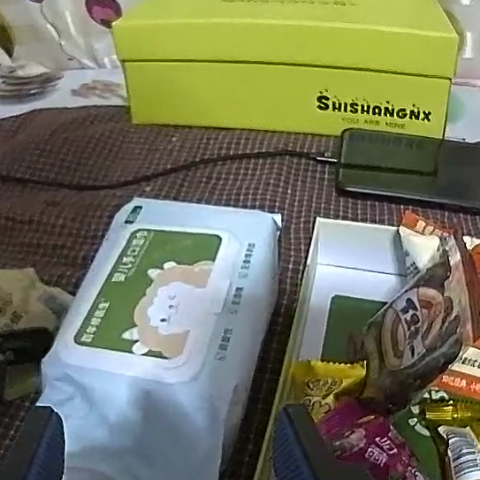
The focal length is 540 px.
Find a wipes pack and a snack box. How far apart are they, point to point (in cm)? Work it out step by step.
Wipes pack: pixel (148, 371), depth: about 21.0 cm
Snack box: pixel (349, 276), depth: about 30.5 cm
Gap across the image: about 12.1 cm
Depth gap = 30.5 - 21.0 = 9.5 cm
Straight-line distance = sqrt(gap across the image^2 + depth gap^2) = sqrt(12.1^2 + 9.5^2) = 15.4 cm
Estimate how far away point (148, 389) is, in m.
0.208
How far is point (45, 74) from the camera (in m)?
0.615
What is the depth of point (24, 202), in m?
0.406
